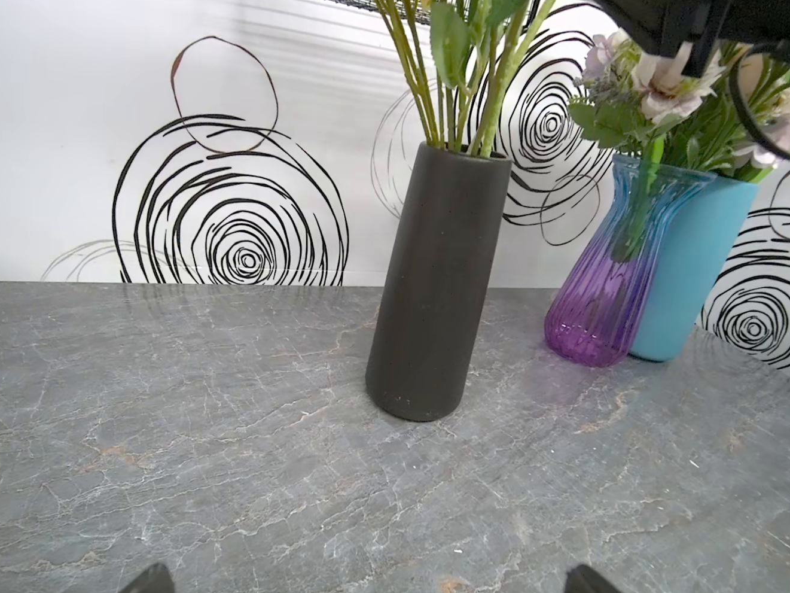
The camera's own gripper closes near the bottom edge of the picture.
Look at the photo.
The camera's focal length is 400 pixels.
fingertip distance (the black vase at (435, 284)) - 23.6 centimeters.
